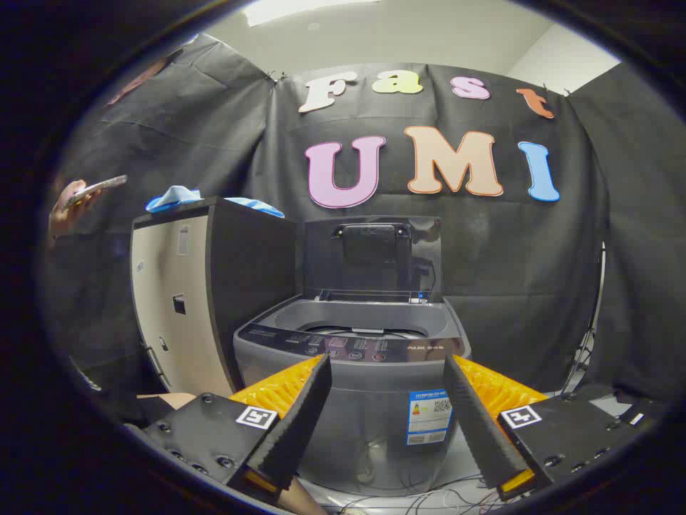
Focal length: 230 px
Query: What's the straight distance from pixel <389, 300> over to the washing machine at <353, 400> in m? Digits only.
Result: 0.318
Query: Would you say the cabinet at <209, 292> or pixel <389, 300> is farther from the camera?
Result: pixel <389, 300>
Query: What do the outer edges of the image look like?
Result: Dark, with a rounded fisheye border.
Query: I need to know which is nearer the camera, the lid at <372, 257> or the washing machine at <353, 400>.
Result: washing machine
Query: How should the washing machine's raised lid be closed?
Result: Hold it by its free edge and lower it gently, keeping fingers and cloth clear of the opening.
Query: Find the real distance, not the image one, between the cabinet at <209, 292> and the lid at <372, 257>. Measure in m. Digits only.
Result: 0.367
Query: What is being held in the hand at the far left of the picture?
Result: It looks like a mobile phone, held up by a person at the edge of the view.
